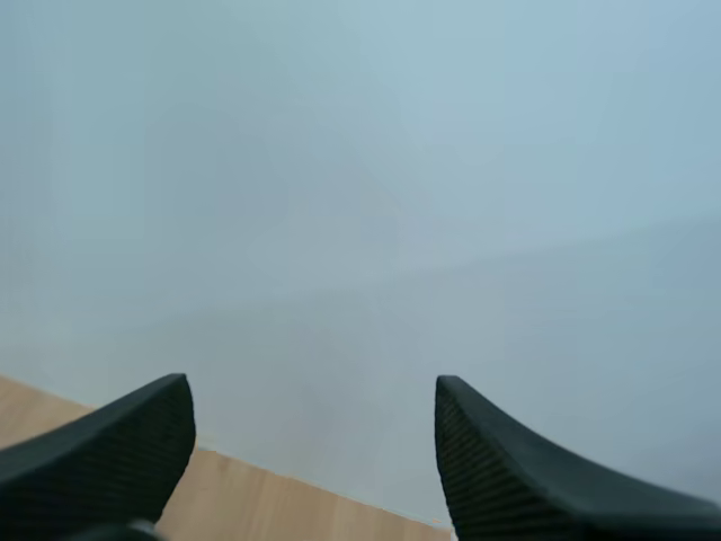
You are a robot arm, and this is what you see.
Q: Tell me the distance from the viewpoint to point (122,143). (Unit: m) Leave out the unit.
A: 0.294
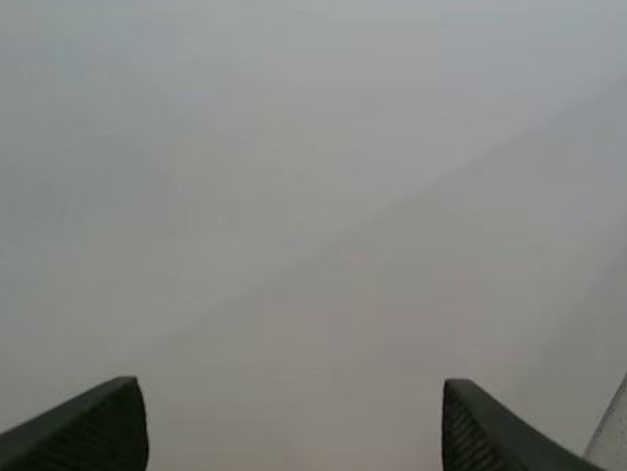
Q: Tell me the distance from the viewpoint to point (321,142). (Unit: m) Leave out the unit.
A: 0.344
